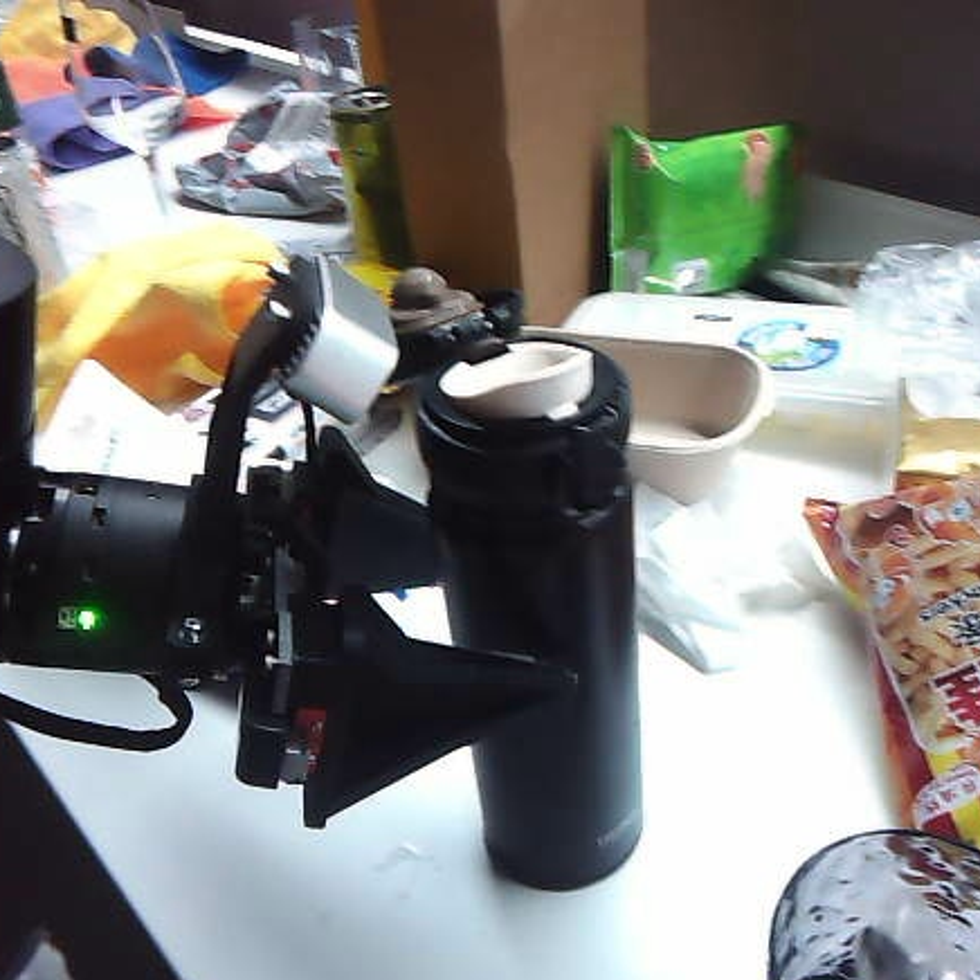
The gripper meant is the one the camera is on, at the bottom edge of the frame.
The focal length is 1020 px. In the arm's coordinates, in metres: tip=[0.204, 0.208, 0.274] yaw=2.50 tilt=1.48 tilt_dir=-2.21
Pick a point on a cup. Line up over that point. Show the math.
Cup: at (974, 927)
Where the gripper would land: below the picture
Gap right in the picture ≈ 0.116 m
Gap up in the picture ≈ 0.119 m
Picture right, in the arm's axes = (cos(yaw), sin(yaw)) = (cos(2.50), sin(2.50)) = (-0.801, 0.598)
Picture up, in the arm's axes = (-sin(yaw), cos(yaw)) = (-0.598, -0.801)
Move = gap right × picture right + gap up × picture up = 0.116 × (-0.801, 0.598) + 0.119 × (-0.598, -0.801) = (-0.164, -0.026) m
Goal = tip + move = (0.204, 0.208) + (-0.164, -0.026) = (0.040, 0.182) m
Length of the move = √((-0.164)² + (-0.026)²) = 0.166 m
Lined up already (within 0.02 m)? 0.166 ≥ 0.02, so no
